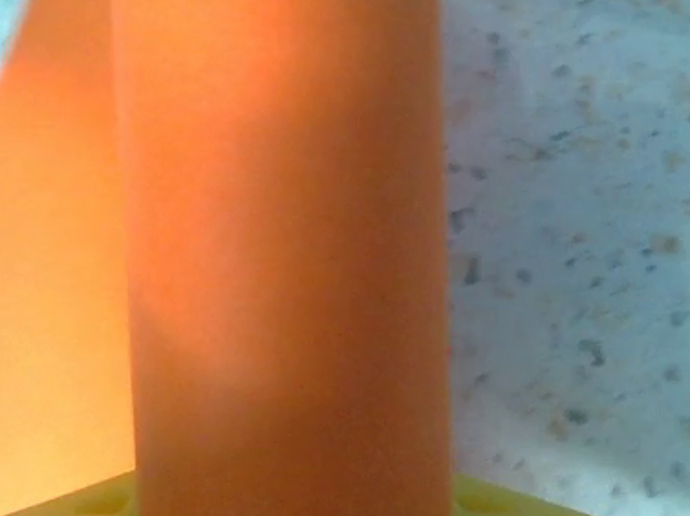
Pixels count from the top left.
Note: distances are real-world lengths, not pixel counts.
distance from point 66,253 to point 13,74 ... 39 mm
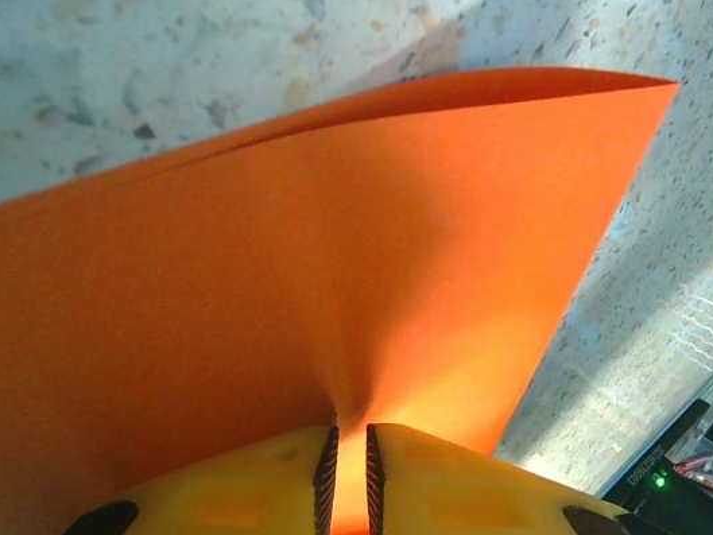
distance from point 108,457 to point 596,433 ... 244 mm
